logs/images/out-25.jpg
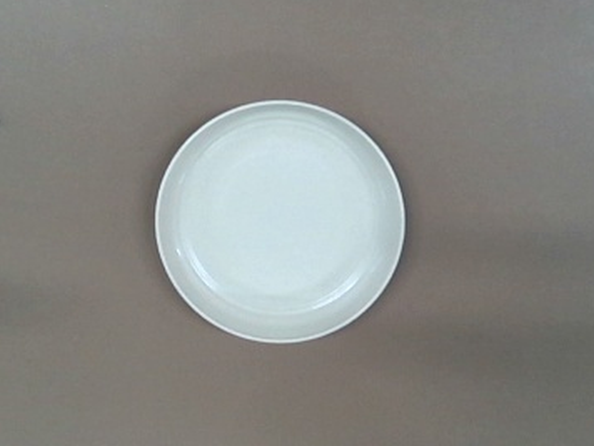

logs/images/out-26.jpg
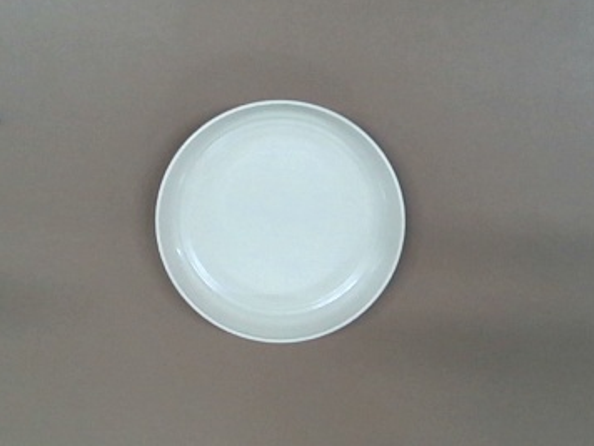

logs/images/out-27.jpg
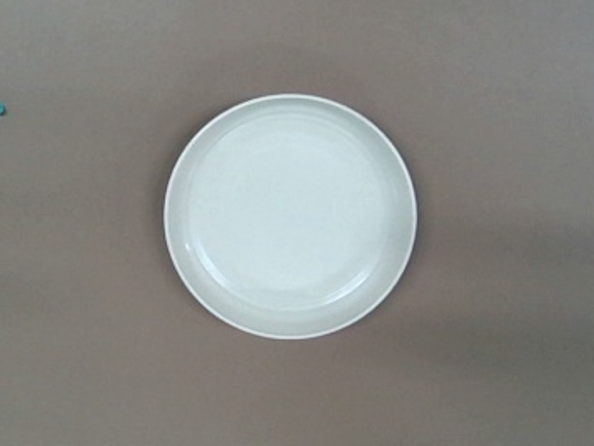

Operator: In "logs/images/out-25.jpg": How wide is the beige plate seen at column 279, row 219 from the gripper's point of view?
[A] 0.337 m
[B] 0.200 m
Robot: B
